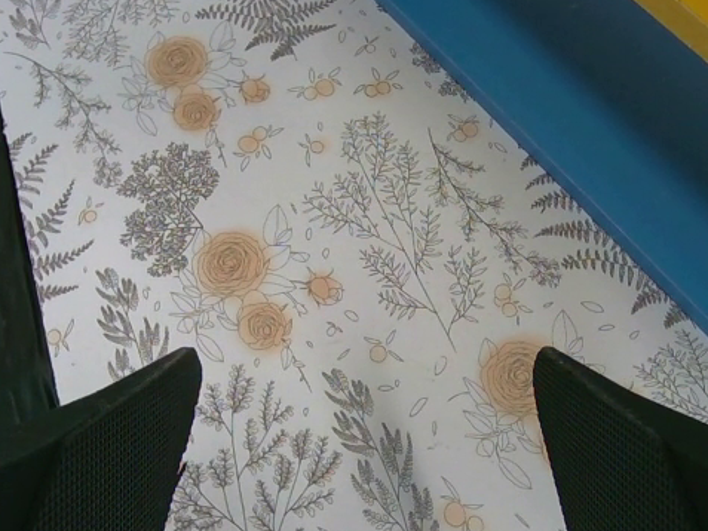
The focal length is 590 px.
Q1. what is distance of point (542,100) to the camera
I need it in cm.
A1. 35.0 centimetres

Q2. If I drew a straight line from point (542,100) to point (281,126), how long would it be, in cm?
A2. 15.9 centimetres

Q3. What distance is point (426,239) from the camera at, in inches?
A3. 13.1 inches

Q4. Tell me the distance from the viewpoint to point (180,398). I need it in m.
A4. 0.134 metres

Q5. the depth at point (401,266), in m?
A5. 0.328 metres

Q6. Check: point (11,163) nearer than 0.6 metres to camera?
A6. yep

